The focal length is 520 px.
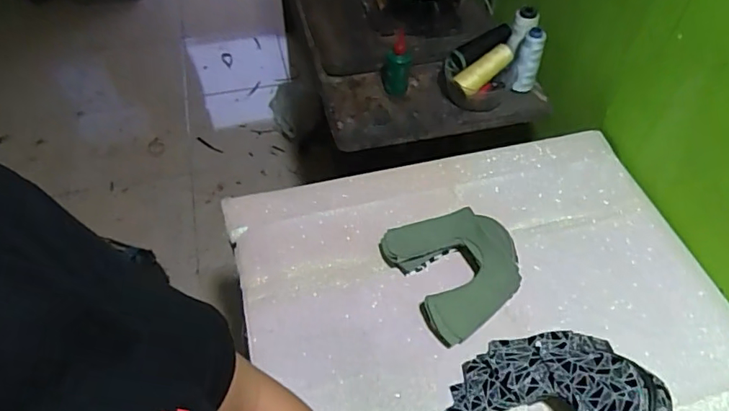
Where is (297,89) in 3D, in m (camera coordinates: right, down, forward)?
(-0.234, -0.401, 1.799)

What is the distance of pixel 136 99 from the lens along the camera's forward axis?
75.02 inches

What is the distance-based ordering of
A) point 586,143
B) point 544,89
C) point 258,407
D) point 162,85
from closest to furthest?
point 258,407 < point 586,143 < point 544,89 < point 162,85

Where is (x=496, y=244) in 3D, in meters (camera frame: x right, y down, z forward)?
(0.167, 0.049, 0.653)

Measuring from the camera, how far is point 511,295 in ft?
2.12

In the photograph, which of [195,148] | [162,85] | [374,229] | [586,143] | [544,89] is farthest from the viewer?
[162,85]

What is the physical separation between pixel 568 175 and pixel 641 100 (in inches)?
5.78

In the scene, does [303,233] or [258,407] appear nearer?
[258,407]

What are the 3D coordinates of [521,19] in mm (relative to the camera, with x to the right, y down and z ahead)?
(265, -315, 877)

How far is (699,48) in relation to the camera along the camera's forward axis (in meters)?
0.65

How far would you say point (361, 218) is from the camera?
2.421 ft

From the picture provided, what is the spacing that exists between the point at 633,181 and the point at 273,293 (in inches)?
22.17

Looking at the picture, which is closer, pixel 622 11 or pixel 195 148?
pixel 622 11

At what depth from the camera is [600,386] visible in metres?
0.52

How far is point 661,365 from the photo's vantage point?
1.995ft

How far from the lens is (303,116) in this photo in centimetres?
174.9

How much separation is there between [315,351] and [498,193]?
35.7cm

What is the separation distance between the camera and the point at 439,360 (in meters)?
0.62

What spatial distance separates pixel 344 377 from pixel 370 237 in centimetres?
19.6

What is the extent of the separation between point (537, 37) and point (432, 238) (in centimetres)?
40.1

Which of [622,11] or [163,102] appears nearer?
[622,11]

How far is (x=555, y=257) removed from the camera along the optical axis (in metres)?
0.72

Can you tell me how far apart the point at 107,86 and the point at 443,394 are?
69.31 inches
